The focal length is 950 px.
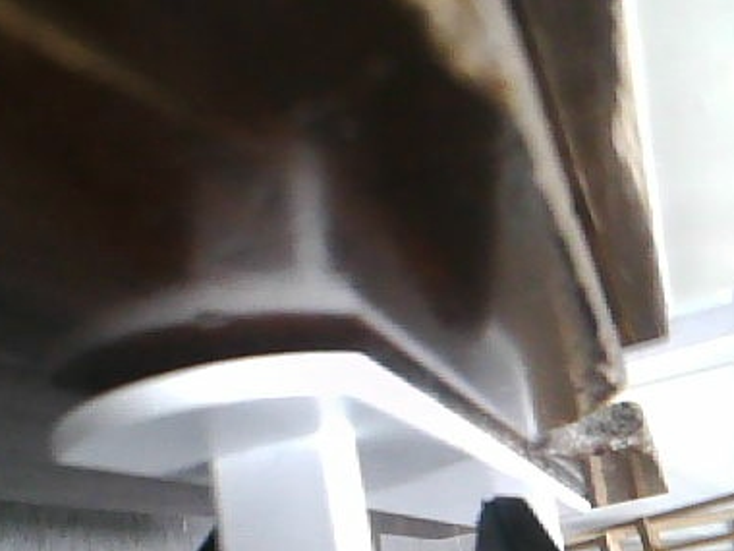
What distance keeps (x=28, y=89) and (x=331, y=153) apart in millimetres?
22

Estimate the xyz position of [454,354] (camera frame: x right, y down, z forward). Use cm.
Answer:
(1.1, 1.0, 11.4)

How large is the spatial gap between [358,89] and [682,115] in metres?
0.129

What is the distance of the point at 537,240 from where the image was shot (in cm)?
10.4

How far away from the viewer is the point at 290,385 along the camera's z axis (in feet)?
0.261

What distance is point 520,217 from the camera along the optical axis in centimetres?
9.6

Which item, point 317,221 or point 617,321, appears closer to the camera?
point 317,221

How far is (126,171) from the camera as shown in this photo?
0.210 ft

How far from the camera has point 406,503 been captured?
0.505 feet

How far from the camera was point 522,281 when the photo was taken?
0.109 metres

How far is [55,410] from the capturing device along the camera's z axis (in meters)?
0.094

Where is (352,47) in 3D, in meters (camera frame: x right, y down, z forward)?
(-0.001, -0.015, 0.063)

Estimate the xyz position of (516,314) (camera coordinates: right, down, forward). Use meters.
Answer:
(0.018, 0.005, 0.116)

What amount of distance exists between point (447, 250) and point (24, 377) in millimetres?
40

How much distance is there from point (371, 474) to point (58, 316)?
0.176 ft

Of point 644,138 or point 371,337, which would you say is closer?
point 371,337

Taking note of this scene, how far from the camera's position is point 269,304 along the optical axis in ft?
0.277

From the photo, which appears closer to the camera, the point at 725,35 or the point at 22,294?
the point at 22,294

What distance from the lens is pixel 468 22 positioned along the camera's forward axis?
0.067 metres

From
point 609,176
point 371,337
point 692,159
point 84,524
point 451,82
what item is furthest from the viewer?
point 84,524

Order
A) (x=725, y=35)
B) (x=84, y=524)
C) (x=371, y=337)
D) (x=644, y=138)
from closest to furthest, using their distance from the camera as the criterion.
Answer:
(x=371, y=337) → (x=725, y=35) → (x=644, y=138) → (x=84, y=524)
